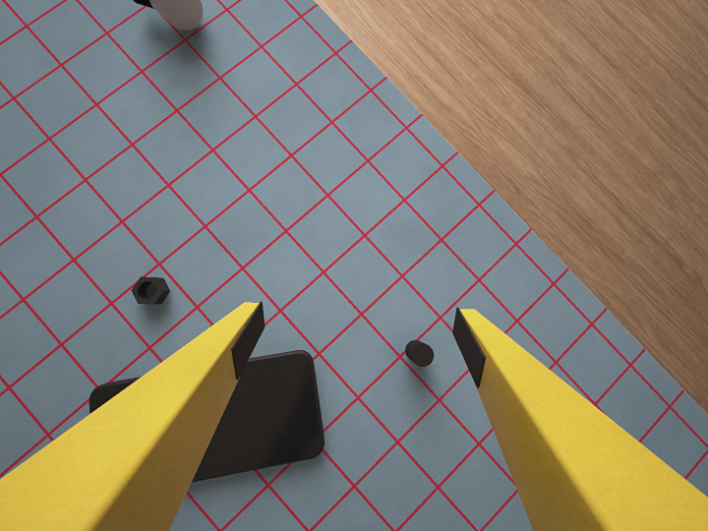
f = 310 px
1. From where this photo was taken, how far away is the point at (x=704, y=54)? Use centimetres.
About 117.5 centimetres.
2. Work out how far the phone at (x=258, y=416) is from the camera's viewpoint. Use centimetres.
About 22.1 centimetres.
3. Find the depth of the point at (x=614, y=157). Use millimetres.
About 1106 millimetres.
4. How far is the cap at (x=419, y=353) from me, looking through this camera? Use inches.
About 8.7 inches.
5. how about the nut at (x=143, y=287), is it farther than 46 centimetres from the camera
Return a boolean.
False
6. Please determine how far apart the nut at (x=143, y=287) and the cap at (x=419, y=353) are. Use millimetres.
About 205 millimetres.
